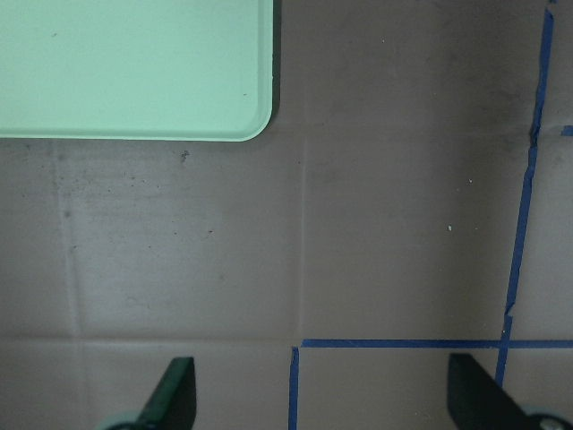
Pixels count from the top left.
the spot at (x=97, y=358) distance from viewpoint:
46.8 cm
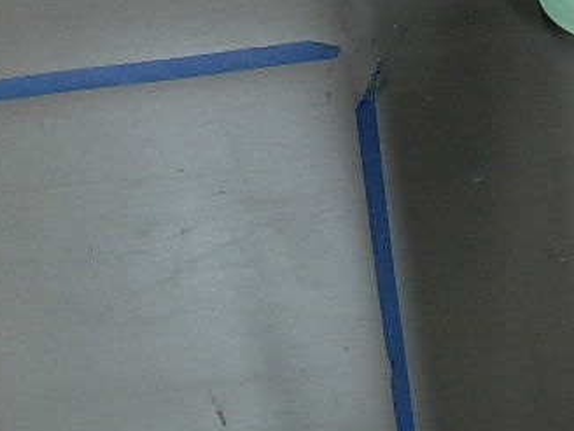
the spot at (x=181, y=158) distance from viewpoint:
42.3 cm
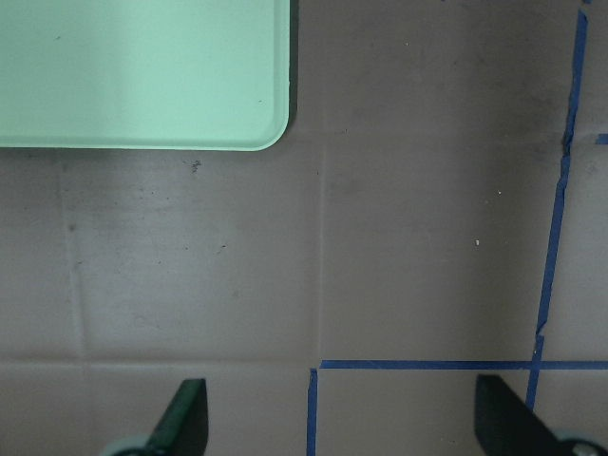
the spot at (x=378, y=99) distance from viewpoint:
40.4 cm
